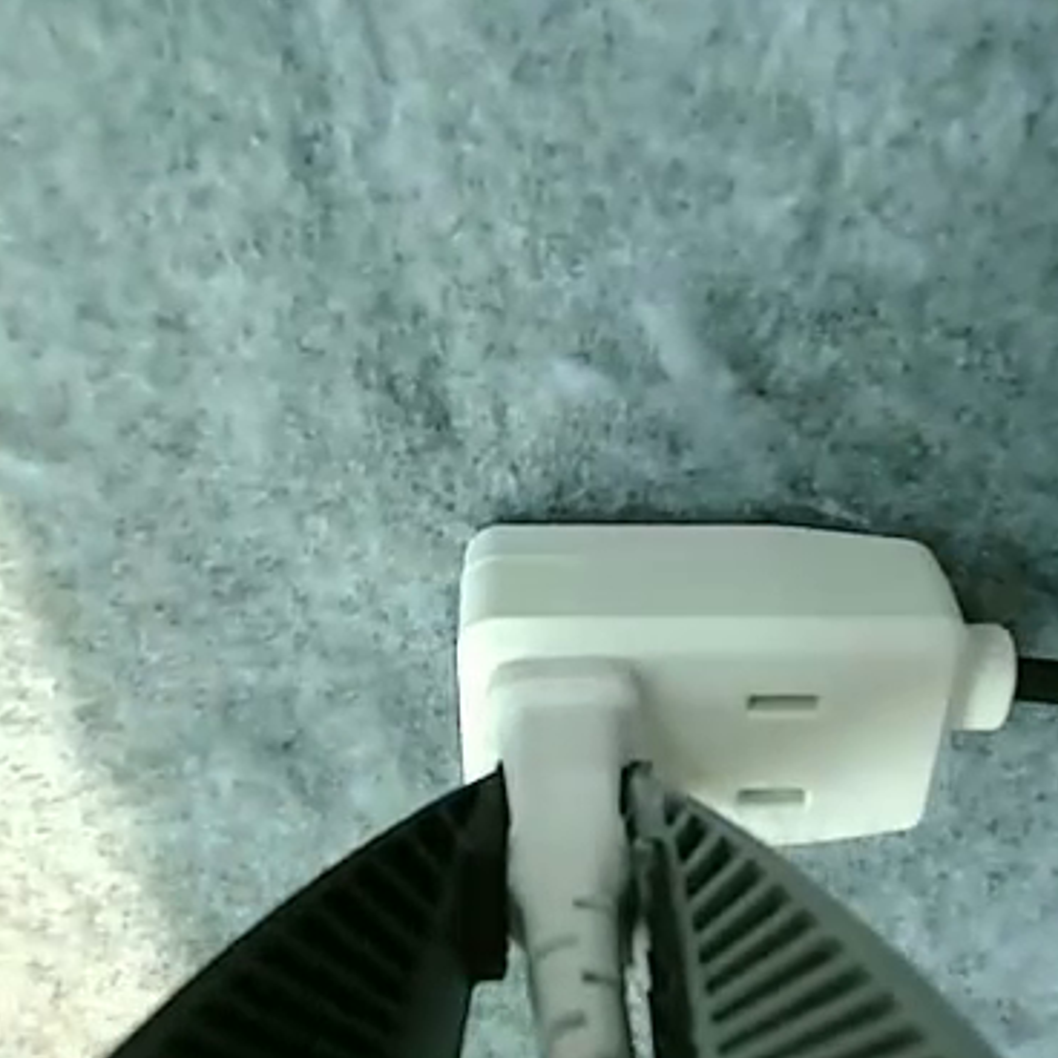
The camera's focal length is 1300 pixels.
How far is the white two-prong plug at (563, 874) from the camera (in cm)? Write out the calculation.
True span ≈ 1.1 cm
Endpoints: (507, 874), (625, 874)
Span in the image = 625 − 507 = 118 px
Distance from the camera = focal length × true span / span in the image = 1300 × 1.1 / 118 = 12.1 cm
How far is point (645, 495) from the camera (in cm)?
13.2
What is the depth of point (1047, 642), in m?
0.141
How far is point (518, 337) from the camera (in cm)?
12.4
